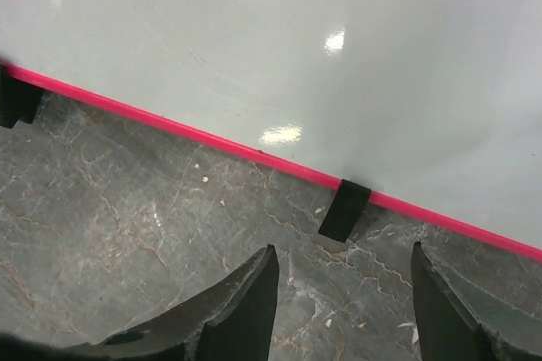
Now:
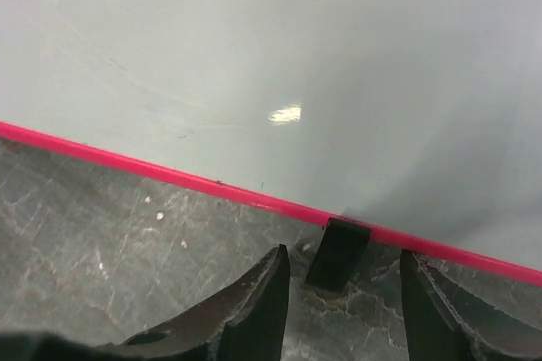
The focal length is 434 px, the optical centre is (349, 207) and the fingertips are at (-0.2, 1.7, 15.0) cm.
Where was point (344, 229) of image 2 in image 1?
[349, 196]
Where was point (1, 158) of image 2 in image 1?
[84, 126]
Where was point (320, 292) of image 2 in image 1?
[327, 245]
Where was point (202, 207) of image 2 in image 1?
[239, 174]
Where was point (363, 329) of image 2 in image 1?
[358, 278]
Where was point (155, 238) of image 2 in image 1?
[200, 196]
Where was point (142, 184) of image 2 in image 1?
[194, 153]
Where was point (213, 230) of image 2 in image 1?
[246, 193]
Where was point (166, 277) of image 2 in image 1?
[206, 227]
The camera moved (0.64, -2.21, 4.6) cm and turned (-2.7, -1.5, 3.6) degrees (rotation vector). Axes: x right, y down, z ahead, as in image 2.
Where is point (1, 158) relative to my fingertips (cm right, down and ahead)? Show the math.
In image 1: (84, 126)
Lens distortion: small
With the camera's turn undone = (84, 126) rotated by (2.7, 1.5, -3.6) degrees = (92, 123)
Parallax in x = 92 - 1 = 91 px
Pixels from centre = 92 - 349 = -257 px
Depth = (focal length * move right - pixels from centre * move ahead) / parallax = (434 * 0.64 - (-257) * 4.6) / 91 = (277.76 - (-1182.2)) / 91 = 1459.96 / 91 = 16.0 cm
Right of the camera ~ -13.0 cm
Down from the camera ~ -1.8 cm
Offset = (right, down, depth) - fingertips = (-13.0, -1.8, 16.0) - (-0.2, 1.7, 15.0) = (-12.8, -3.5, 1.0) cm
Would the fingertips close on that exact spot? no
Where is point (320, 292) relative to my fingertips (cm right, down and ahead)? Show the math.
In image 1: (327, 245)
Lens distortion: small
With the camera's turn undone = (327, 245) rotated by (2.7, 1.5, -3.6) degrees = (340, 225)
Parallax in y = 225 - 292 = -67 px
Pixels from centre = 225 - 207 = 18 px
Depth = (focal length * move down - pixels from centre * move ahead) / parallax = (434 * (-2.21) - 18 * 4.6) / (-67) = (-959.14 - 82.8) / (-67) = -1041.94 / (-67) = 15.6 cm
Right of the camera = (x - centre x) * depth / focal length = (320 - 349) * 15.6 / 434 = -1.0 cm
Down from the camera = (y - centre y) * depth / focal length = (292 - 207) * 15.6 / 434 = 3.1 cm
Offset = (right, down, depth) - fingertips = (-1.0, 3.1, 15.6) - (-0.2, 1.7, 15.0) = (-0.8, 1.4, 0.6) cm
Would the fingertips close on that exact spot? maybe
